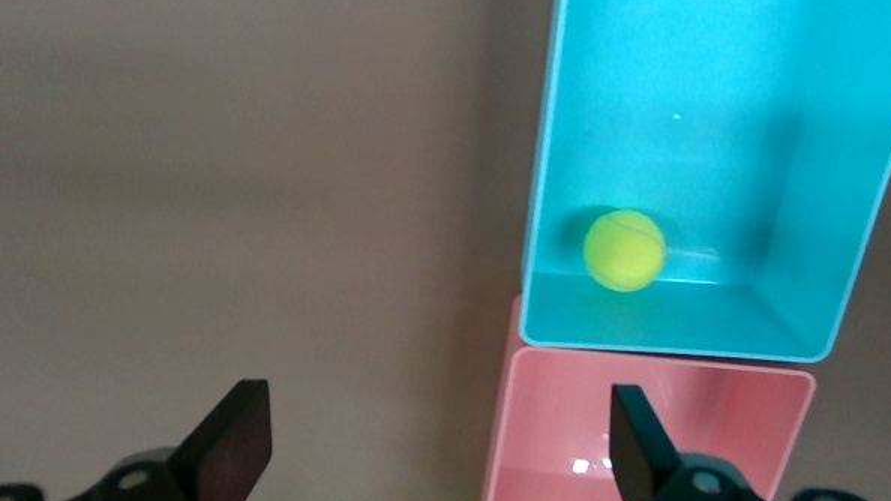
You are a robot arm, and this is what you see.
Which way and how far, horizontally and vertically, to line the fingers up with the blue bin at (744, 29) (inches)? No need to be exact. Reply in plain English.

The move is 9 inches right and 6 inches up.

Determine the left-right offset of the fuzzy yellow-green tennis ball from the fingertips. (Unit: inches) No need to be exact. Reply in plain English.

I'd say 5 inches right.

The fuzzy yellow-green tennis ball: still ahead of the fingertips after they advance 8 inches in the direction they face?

Yes

